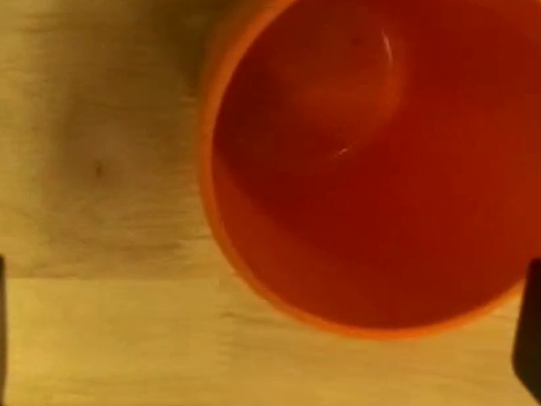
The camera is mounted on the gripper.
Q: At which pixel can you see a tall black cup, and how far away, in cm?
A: tall black cup not visible
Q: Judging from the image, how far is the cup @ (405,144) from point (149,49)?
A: 7.2 cm
